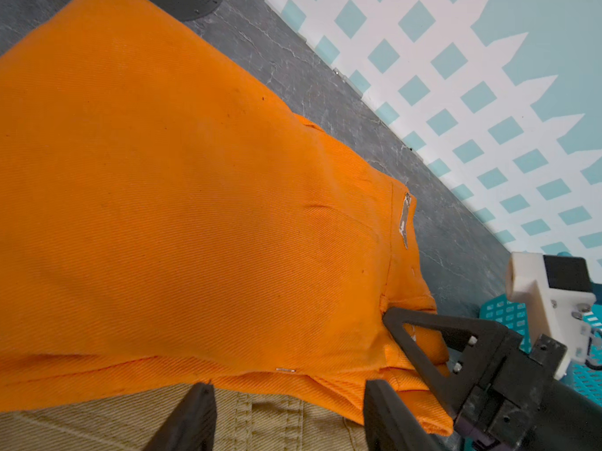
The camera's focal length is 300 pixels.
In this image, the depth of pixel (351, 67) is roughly 42.6 cm.
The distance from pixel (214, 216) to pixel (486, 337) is 20.4 cm.
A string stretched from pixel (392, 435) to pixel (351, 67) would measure 43.8 cm.
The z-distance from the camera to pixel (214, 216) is 18.0 cm.
